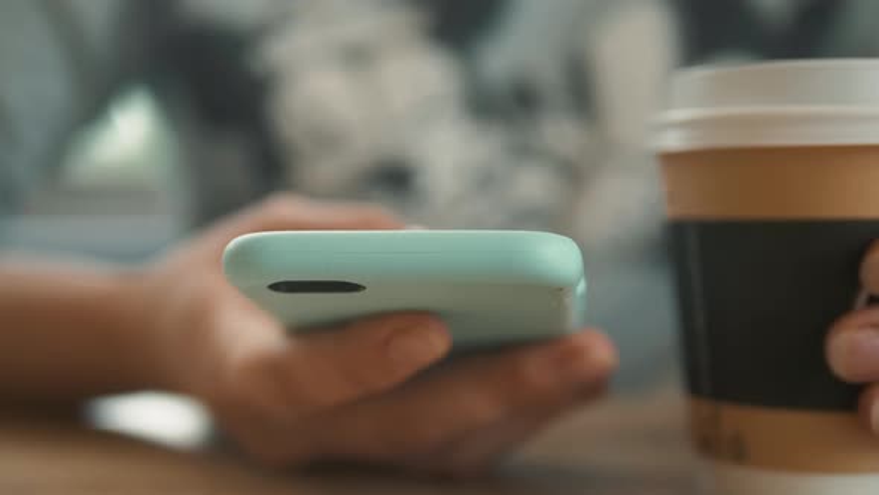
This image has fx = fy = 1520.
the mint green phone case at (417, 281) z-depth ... 12.5 in
